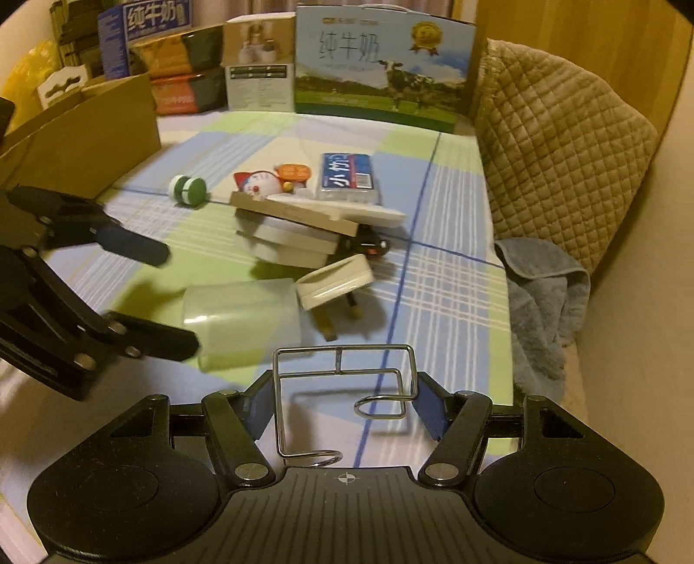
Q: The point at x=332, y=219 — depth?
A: 8.2 in
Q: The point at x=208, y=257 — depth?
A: 10.2 in
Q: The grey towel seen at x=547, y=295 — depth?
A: 21.9 in
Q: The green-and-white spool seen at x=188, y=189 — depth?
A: 11.4 in
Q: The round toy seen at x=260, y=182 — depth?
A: 10.5 in
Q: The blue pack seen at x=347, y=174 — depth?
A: 11.6 in
